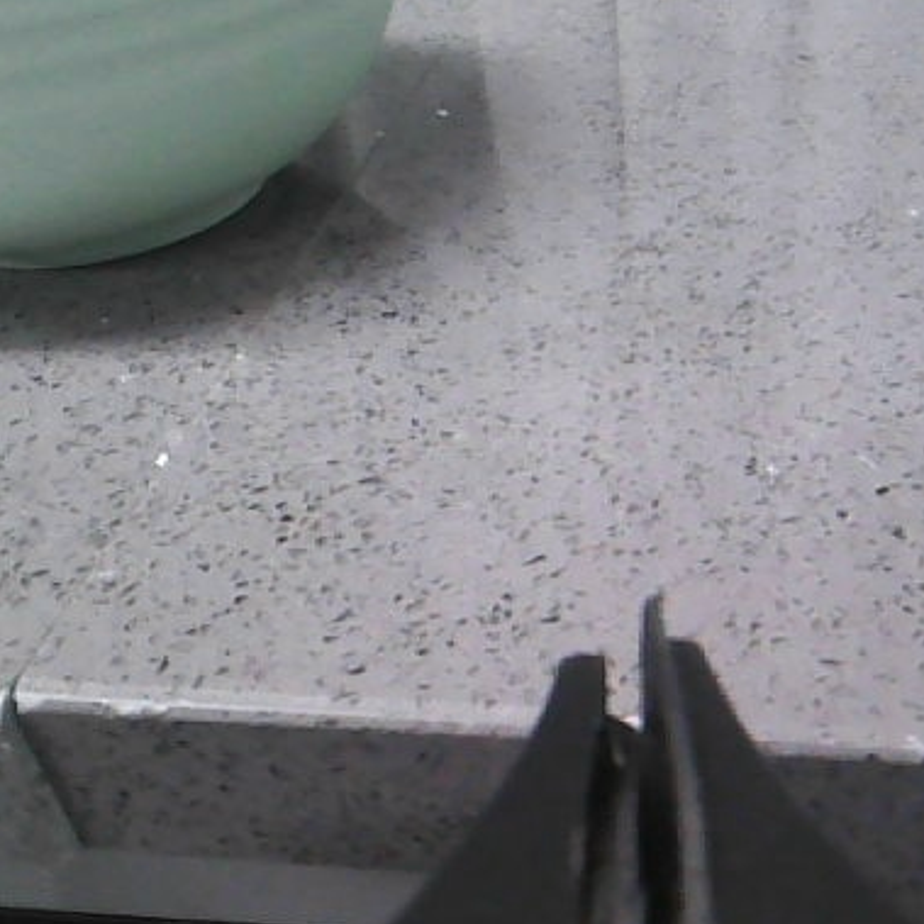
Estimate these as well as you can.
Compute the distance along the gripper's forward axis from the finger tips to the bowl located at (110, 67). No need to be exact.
14 centimeters
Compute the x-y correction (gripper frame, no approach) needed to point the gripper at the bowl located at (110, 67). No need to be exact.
10 centimeters left / 5 centimeters up
